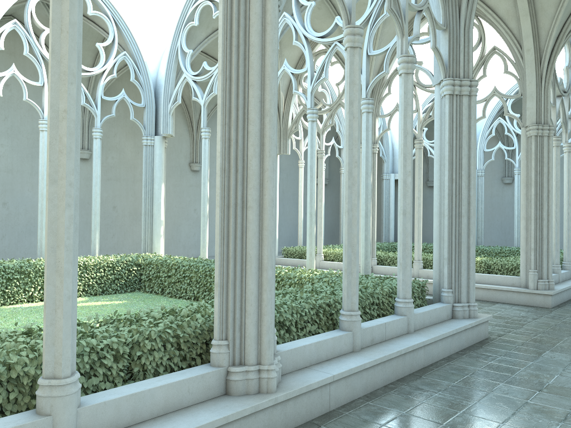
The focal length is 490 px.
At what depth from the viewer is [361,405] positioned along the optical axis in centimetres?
490

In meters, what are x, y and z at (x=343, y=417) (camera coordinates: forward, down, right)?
(4.60, 1.89, 0.54)

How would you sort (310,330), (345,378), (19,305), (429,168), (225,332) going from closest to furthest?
(225,332), (345,378), (310,330), (19,305), (429,168)

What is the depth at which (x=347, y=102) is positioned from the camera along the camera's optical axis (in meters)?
5.65

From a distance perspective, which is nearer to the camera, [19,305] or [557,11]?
[19,305]

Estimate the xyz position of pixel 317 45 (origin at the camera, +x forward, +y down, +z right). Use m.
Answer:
(15.72, -5.36, 1.02)

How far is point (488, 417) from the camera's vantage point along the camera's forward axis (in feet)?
15.2

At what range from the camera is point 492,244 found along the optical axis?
2429 centimetres

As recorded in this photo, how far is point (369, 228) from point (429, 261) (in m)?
5.18

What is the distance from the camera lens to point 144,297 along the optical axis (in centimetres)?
1094

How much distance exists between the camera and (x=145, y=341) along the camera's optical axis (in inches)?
159

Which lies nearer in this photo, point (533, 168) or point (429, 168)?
point (533, 168)

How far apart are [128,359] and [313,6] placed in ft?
26.4

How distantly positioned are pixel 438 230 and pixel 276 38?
4.79 meters

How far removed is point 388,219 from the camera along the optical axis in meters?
22.7

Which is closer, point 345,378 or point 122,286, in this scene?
point 345,378

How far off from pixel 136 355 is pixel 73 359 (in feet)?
2.89

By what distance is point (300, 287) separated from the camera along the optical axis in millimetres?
8582

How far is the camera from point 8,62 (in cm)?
1462

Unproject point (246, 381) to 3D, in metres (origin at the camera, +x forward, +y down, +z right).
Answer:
(4.16, 1.41, -0.33)

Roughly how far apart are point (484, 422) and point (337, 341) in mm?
1595

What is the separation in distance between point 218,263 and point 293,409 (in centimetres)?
145

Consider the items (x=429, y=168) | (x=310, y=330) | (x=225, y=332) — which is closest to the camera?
(x=225, y=332)
